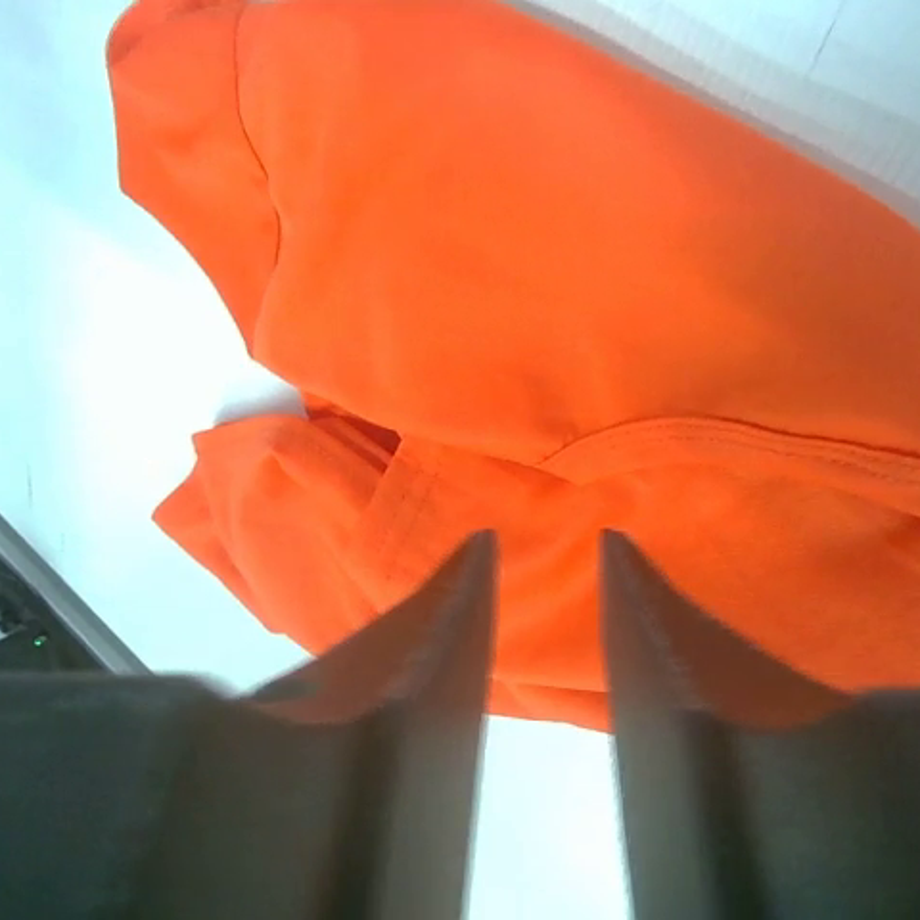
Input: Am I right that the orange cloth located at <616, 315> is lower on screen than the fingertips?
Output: no
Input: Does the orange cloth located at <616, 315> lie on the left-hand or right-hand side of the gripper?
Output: right
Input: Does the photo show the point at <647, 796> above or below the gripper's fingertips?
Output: below
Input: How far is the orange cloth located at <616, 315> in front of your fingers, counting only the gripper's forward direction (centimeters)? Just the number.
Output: 8
